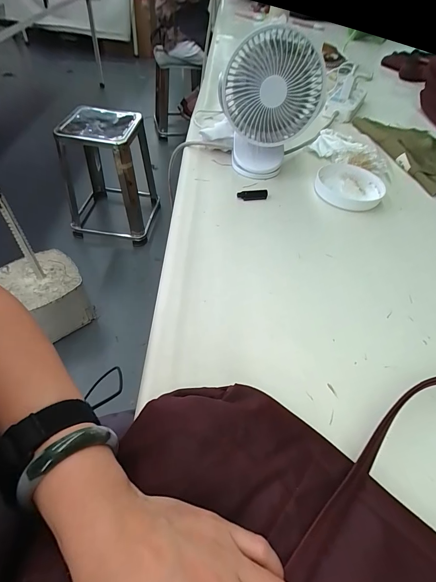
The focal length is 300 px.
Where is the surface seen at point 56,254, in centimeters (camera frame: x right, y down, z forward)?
(-57.2, -12.7, 106.5)

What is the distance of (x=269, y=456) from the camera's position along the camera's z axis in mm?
228

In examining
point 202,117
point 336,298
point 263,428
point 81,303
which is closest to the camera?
point 263,428

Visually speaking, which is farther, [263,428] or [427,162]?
[427,162]

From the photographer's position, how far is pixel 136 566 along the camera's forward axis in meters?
0.16

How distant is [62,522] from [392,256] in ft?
1.50

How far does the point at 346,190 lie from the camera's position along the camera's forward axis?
1.689 feet

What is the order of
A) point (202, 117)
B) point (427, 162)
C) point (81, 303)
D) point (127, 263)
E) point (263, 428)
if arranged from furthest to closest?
point (127, 263), point (81, 303), point (202, 117), point (427, 162), point (263, 428)

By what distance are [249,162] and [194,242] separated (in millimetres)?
208

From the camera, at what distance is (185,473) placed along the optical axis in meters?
0.21

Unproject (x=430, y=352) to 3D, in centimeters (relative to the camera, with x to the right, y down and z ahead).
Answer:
(23.2, 6.7, 33.0)

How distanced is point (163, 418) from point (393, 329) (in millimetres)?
276

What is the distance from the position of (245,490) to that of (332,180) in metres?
0.50

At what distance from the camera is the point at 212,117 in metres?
0.67

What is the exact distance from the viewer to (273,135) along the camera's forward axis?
1.640 ft

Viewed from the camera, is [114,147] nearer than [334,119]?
No

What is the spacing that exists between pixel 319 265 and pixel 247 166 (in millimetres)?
233

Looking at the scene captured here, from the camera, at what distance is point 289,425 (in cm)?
24.2

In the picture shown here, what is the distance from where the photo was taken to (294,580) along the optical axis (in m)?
0.20

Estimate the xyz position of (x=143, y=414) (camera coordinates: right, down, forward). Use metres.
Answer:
(-0.060, 0.099, 0.243)

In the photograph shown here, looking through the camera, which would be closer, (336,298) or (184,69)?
(336,298)

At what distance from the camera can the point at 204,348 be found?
309 mm

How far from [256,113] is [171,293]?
0.32 metres
